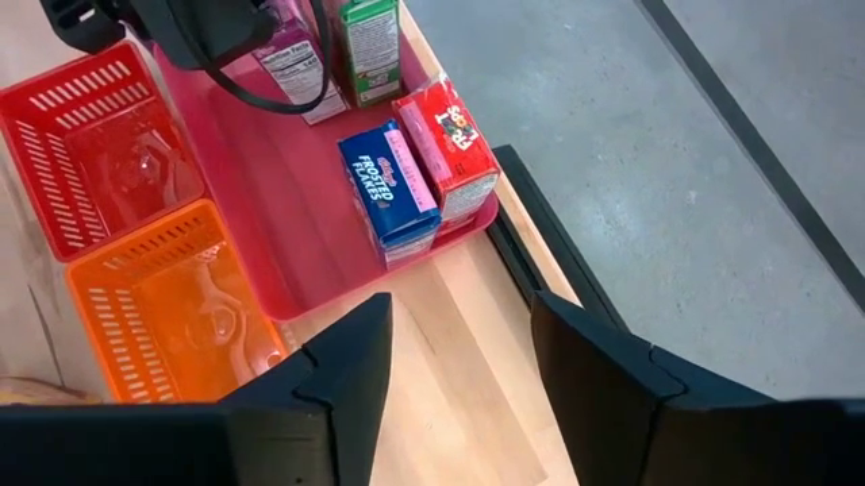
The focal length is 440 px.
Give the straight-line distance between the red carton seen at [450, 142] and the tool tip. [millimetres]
About 174 mm.

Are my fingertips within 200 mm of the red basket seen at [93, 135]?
No.

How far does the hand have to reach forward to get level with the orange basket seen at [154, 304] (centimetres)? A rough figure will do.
About 22 cm.

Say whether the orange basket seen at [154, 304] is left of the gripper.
Yes.

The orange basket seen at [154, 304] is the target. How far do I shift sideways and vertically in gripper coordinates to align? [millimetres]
Left: 238 mm / down: 118 mm.

